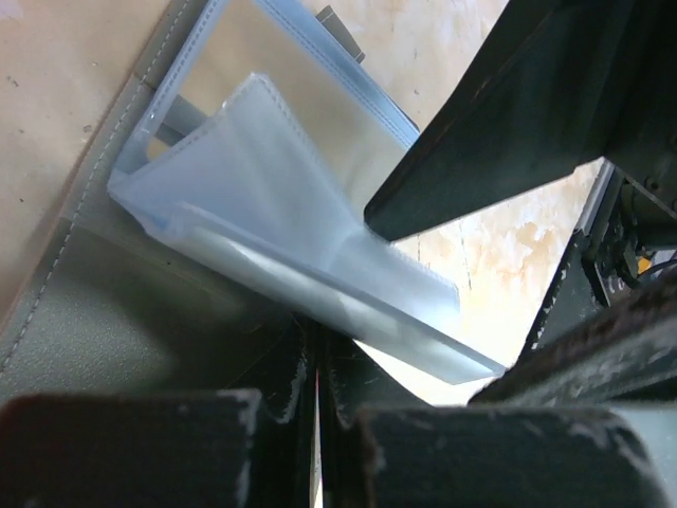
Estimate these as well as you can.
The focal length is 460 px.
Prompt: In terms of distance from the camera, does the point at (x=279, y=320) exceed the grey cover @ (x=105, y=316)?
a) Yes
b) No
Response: a) Yes

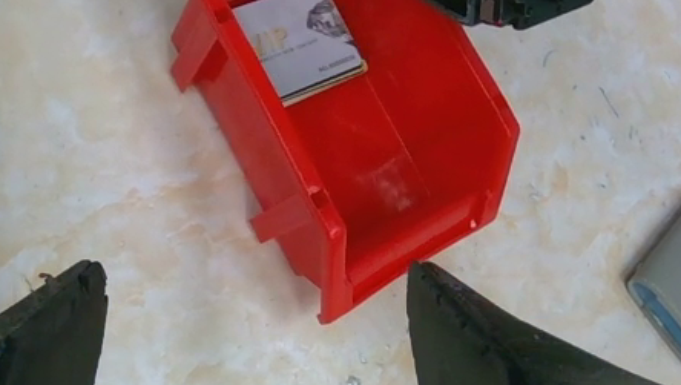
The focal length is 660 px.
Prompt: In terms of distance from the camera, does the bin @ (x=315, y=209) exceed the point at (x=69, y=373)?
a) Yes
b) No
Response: a) Yes

